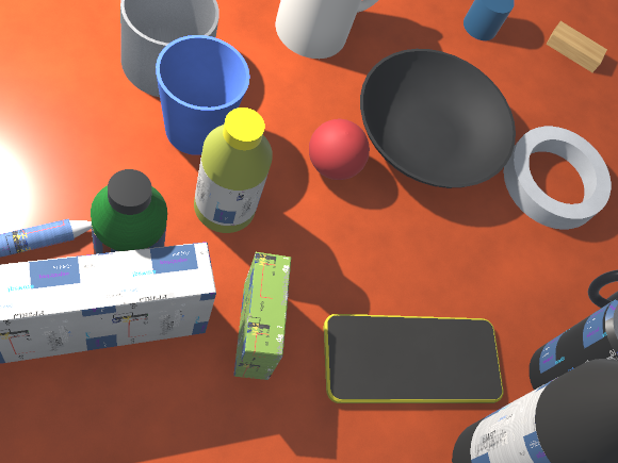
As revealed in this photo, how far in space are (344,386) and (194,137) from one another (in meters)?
0.251

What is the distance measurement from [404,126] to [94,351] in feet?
1.207

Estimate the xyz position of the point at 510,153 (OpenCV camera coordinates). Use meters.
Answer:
(0.198, -0.076, 0.736)

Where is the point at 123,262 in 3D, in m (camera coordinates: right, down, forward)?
(-0.132, 0.022, 0.550)

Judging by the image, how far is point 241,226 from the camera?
26.59 inches

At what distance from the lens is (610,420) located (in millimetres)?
439

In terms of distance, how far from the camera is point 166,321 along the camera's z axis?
58.8 cm

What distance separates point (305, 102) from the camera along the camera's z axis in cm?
75.9

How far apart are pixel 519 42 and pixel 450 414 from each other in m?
0.448

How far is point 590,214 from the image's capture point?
74.4 cm

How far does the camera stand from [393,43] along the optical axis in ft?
2.685

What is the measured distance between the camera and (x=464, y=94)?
787 mm

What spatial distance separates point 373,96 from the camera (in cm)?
75.5

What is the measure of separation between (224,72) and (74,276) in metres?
0.239

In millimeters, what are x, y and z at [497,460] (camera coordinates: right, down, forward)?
(138, 168, 551)

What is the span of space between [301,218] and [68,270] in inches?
9.05

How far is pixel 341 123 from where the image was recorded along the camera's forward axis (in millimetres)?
690
